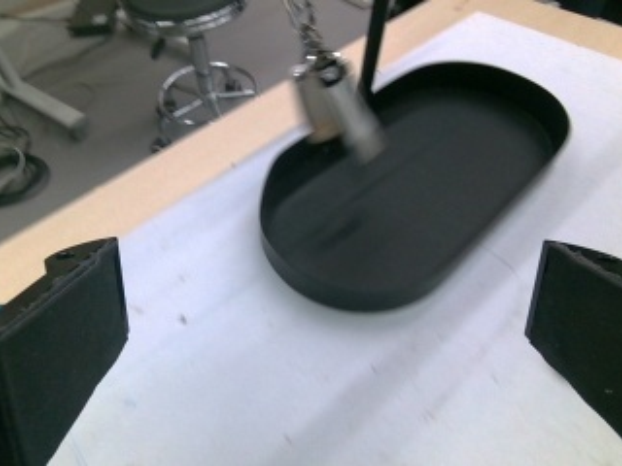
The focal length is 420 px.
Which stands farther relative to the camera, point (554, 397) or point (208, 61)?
point (208, 61)

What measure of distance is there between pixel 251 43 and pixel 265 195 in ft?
5.229

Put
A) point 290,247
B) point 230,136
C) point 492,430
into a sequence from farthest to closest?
point 230,136
point 290,247
point 492,430

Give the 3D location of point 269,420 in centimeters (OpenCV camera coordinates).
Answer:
(-2.4, 10.7, 24.0)

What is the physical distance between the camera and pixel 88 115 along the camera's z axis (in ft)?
4.657

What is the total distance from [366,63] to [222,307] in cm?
20.8

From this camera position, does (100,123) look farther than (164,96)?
Yes

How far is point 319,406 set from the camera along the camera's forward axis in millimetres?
245

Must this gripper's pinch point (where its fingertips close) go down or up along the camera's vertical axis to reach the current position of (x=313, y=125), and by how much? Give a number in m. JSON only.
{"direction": "up", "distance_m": 0.078}

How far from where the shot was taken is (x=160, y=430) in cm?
23.5

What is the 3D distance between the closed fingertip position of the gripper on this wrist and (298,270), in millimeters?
160

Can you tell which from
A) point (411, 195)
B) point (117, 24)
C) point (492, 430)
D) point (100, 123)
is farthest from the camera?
point (117, 24)

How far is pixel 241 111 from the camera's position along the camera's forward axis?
44.3 centimetres

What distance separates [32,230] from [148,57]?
5.025 feet

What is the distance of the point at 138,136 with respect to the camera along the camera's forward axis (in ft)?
4.423

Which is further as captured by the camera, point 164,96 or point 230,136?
point 164,96

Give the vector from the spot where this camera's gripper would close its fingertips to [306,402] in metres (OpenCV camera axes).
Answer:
(-0.005, 0.092, 0.132)

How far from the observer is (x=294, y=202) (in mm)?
339

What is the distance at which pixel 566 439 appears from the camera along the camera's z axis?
0.778 ft

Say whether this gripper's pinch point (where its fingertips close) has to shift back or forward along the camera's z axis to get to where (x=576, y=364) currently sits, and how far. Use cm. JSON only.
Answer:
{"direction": "back", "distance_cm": 2.8}

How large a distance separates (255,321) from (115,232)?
0.148 metres

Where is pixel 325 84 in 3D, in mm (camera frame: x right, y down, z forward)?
(8, -89, 253)

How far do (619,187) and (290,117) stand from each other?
0.290m

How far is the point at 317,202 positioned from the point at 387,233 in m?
0.060

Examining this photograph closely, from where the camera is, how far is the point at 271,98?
0.456 metres

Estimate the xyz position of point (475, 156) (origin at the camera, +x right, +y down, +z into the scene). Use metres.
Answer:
(0.142, -0.067, 0.376)

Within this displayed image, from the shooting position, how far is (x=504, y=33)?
0.506m
